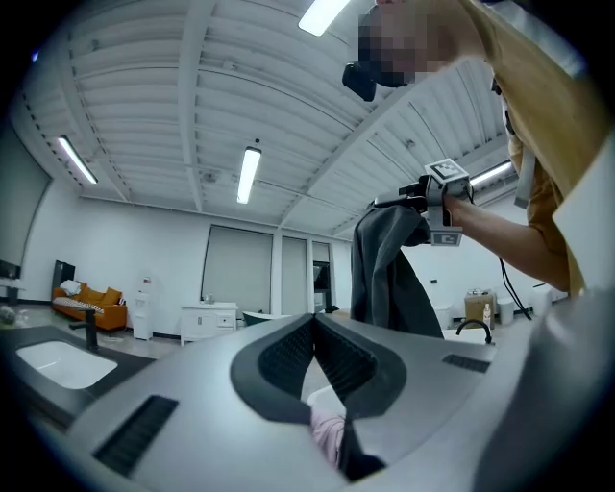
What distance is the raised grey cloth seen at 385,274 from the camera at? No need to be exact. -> Approximately 0.2 m.
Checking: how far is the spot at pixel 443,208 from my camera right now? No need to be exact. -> Approximately 0.2 m.
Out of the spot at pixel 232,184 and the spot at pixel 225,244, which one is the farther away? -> The spot at pixel 225,244.
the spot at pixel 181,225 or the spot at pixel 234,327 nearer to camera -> The spot at pixel 234,327.
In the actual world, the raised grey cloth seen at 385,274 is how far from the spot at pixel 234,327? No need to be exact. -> Approximately 3.0 m.
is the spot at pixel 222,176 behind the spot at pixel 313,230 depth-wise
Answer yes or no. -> No.
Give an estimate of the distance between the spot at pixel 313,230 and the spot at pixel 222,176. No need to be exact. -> Approximately 2.8 m.
